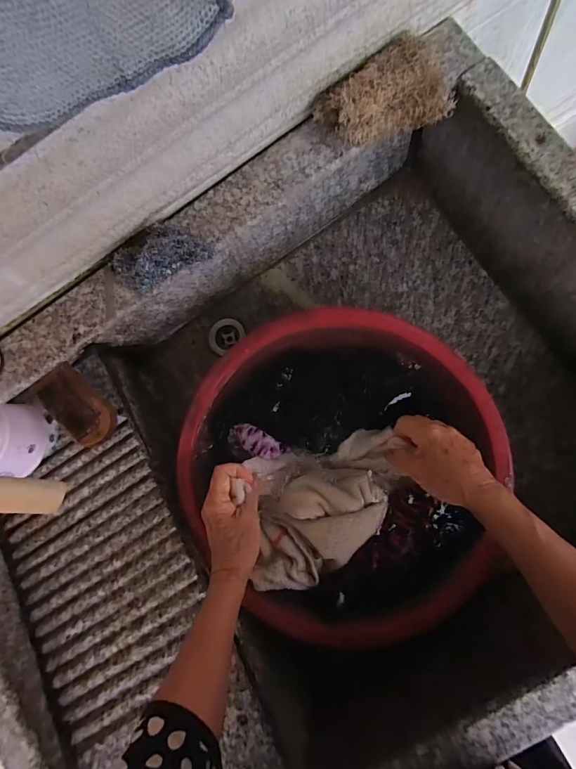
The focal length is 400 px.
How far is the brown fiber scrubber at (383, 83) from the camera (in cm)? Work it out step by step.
Edges: (327, 129), (435, 49)
Real size ≈ 12.9 cm
Apparent size = √((435 − 327)² + (129 − 49)²) = 134 px
Distance = focal length × real size / apparent size = 400 × 12.9 / 134 = 38.5 cm
